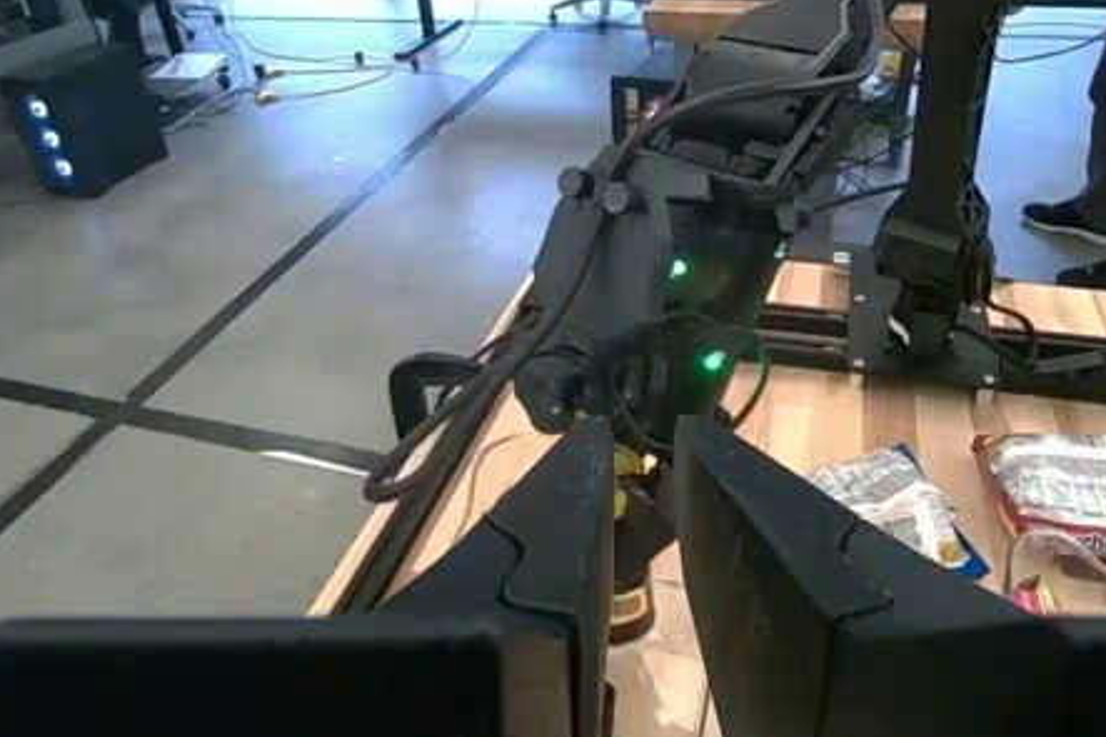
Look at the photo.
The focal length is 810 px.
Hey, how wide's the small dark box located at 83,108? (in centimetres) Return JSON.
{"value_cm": 51.6}

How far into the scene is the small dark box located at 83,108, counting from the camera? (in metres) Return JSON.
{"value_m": 3.193}

